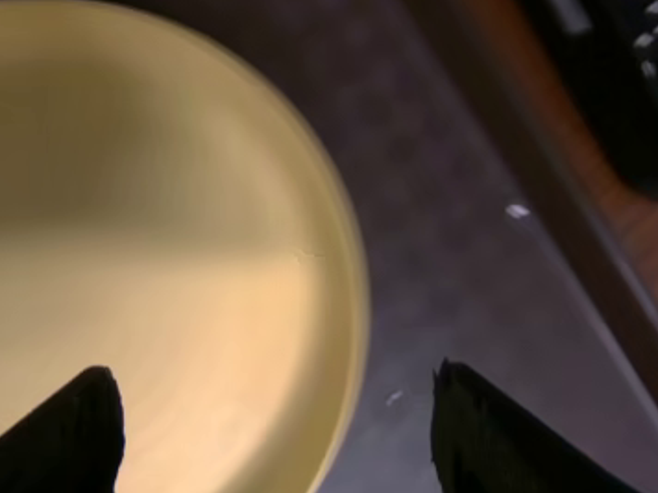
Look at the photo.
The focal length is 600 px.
Operator: How far is the plate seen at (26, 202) from me, looking through this camera? A rough figure will do.
Robot: 0.19 m.
Operator: Should the TCP slide left or right to align with the plate?
Robot: Left.
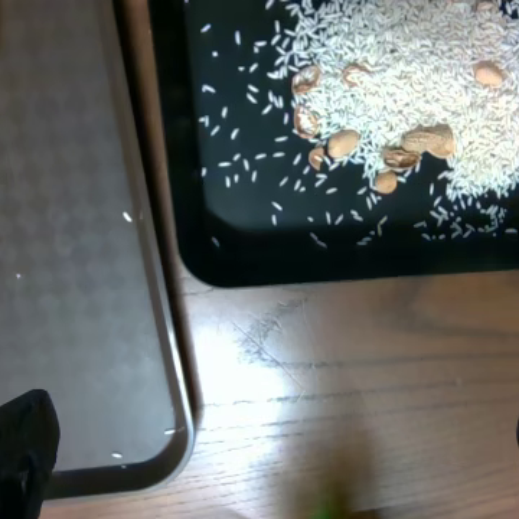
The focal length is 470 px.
Operator: How far is the black tray seen at (240, 253) from me, looking through this camera? A rough figure will do.
Robot: 0.28 m.
Operator: Should the TCP slide left or right to align with the black tray seen at (240, 253)?
Robot: Left.
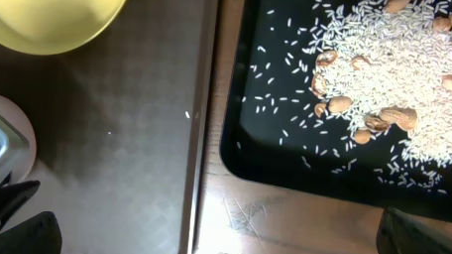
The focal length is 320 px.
Operator: How far is the black tray seen at (286, 166) from me, looking through this camera? A rough figure will do.
Robot: 0.29 m.
Operator: Should the TCP slide left or right to align with the plate seen at (42, 21)?
Robot: Left.
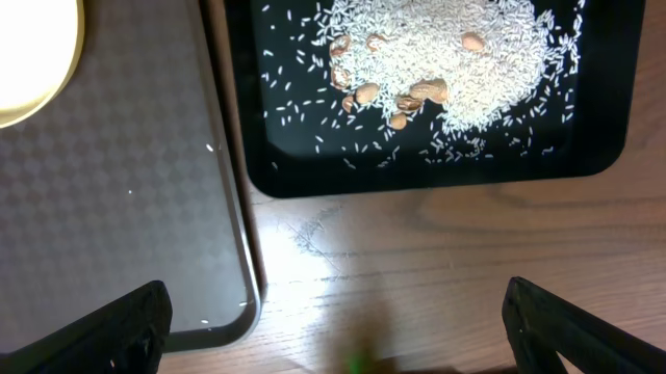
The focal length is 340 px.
Operator: How far is the black tray seen at (586, 140) from me, looking through this camera? A rough figure will do.
Robot: 0.27 m.
Operator: Should the TCP slide left or right to align with the black tray seen at (586, 140)?
Robot: Right.
